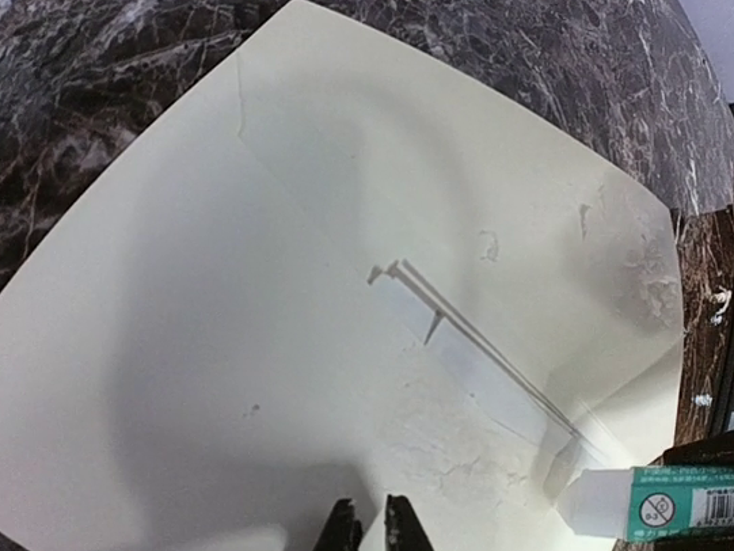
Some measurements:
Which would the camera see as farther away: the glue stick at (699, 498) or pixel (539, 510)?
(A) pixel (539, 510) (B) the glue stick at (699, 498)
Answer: (A) pixel (539, 510)
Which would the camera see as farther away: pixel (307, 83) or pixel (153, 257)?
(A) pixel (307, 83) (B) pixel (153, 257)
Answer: (A) pixel (307, 83)
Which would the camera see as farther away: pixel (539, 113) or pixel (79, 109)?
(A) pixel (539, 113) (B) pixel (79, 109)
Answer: (A) pixel (539, 113)
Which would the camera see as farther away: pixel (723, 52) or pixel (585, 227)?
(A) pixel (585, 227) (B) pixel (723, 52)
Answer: (B) pixel (723, 52)
